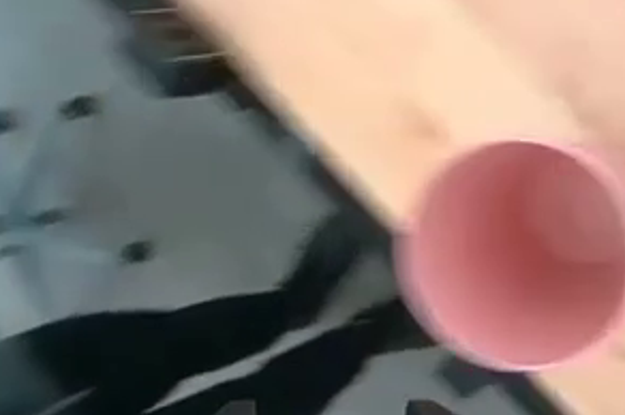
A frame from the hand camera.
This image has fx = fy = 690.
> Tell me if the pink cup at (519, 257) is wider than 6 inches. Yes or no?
no
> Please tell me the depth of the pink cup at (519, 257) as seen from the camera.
30.2 centimeters from the camera.
